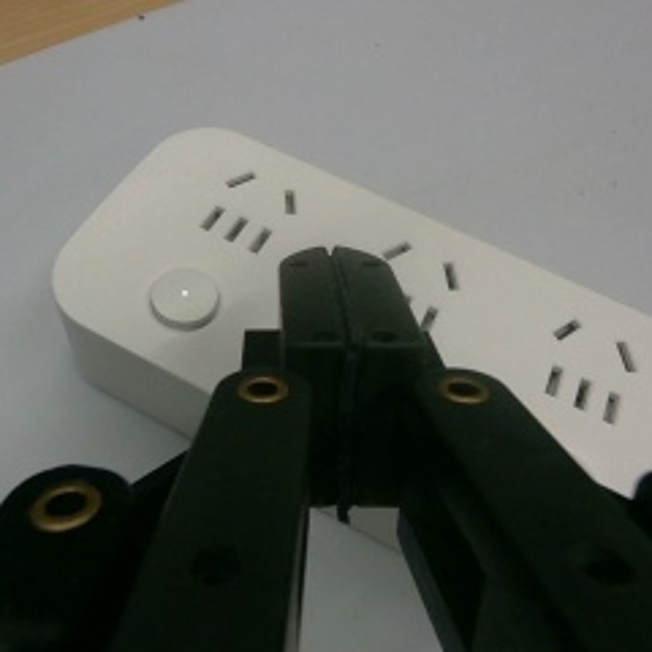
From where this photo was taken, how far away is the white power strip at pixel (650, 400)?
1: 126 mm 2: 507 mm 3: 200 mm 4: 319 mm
1: 126 mm
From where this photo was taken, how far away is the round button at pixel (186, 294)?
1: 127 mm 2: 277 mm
1: 127 mm
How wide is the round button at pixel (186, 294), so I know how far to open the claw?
14 mm.
